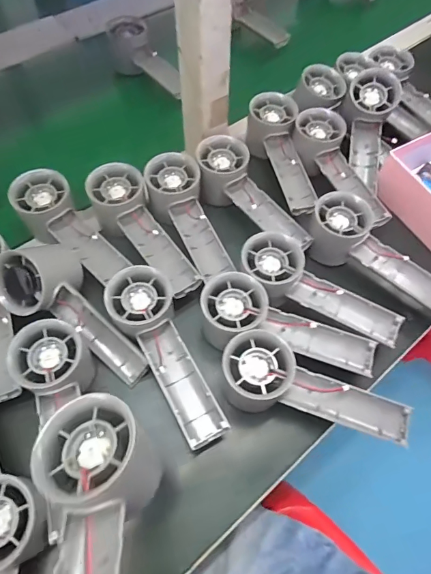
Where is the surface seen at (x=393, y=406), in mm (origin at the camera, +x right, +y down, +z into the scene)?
(147, 99, 326)

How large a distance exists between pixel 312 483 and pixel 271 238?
0.706 meters

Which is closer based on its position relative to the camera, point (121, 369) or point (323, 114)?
point (121, 369)

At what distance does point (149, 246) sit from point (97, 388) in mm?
146

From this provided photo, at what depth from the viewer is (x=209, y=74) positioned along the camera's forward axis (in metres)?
0.393

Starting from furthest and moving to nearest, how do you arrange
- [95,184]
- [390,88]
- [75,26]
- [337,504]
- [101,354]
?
[337,504]
[75,26]
[390,88]
[95,184]
[101,354]

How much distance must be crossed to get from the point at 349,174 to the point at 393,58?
20.6 centimetres

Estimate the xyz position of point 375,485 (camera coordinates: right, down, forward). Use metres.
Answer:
(0.355, 0.441, 0.874)

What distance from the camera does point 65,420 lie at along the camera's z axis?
0.744 ft

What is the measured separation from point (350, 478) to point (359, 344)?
2.166 ft

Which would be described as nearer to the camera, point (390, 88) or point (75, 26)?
point (390, 88)

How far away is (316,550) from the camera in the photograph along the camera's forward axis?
0.438 m

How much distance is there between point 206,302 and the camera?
1.134 ft

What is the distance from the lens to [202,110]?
16.68 inches

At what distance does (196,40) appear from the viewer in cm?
36.4

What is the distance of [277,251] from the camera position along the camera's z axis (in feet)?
1.233

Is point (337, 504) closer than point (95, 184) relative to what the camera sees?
No

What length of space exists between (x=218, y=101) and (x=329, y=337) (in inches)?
10.88

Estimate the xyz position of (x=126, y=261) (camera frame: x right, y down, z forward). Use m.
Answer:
(-0.087, -0.025, 0.385)

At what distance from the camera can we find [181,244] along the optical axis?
1.300 ft

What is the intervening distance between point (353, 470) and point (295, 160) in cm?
73.0

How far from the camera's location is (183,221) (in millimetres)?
412

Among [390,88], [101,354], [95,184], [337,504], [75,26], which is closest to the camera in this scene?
[101,354]
